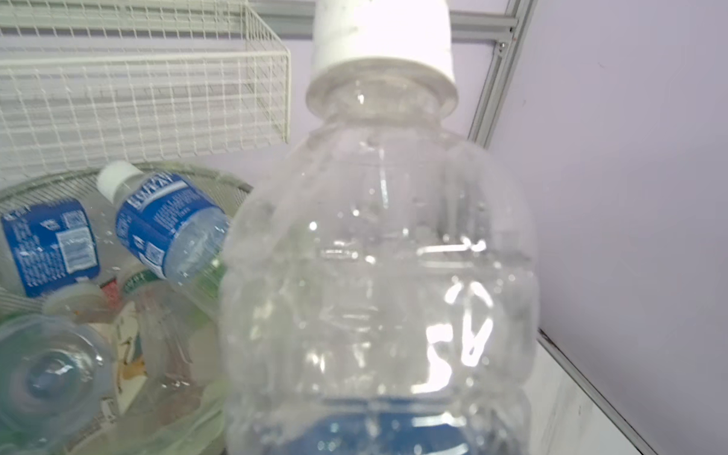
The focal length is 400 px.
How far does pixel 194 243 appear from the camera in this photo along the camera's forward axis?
292 mm

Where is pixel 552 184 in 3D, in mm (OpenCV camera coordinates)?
(318, -68, 670)

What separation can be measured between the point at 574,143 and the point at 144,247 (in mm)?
600

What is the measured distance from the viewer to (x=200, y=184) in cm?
39.0

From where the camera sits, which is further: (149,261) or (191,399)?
(149,261)

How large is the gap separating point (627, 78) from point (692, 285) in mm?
270

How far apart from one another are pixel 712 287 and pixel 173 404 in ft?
1.984

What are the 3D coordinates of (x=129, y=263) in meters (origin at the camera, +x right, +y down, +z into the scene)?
(-0.189, 0.026, 0.338)

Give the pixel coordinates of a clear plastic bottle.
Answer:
(379, 291)

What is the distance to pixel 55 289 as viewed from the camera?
1.038ft

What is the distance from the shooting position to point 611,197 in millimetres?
586

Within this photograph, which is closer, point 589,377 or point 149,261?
point 149,261

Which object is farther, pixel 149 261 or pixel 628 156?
pixel 628 156

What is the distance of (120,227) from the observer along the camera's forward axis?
292mm

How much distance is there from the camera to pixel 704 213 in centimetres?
49.0

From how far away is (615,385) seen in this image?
0.645 meters

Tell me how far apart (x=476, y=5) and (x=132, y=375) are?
24.62 inches

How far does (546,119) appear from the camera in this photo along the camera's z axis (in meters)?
0.653
